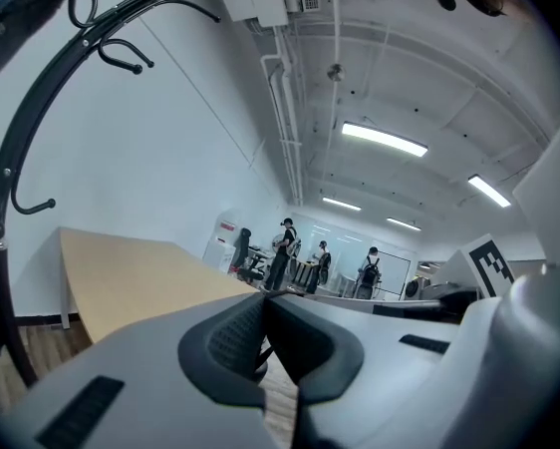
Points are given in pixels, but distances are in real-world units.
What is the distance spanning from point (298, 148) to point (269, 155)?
66.2 cm

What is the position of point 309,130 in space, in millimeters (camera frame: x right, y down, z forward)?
(753, -2299, 3320)

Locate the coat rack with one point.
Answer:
(5,165)

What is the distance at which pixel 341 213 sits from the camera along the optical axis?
5168mm

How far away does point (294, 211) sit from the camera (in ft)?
17.857

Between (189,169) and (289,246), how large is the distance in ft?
10.201

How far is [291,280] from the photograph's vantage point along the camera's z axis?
453.6cm

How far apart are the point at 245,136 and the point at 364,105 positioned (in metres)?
2.267

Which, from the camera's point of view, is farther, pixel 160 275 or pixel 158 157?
pixel 158 157

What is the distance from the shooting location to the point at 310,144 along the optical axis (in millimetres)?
3789

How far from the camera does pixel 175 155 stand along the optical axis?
110.0 cm

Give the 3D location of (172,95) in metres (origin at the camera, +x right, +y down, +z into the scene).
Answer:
(-0.853, -1.056, 0.812)

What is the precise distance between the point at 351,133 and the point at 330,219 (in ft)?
11.205

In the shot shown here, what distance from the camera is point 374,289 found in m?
2.792

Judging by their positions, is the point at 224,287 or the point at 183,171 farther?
the point at 183,171

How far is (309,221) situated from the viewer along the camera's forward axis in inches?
207.69

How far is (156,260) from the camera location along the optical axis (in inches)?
32.99

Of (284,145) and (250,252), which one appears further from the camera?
(250,252)
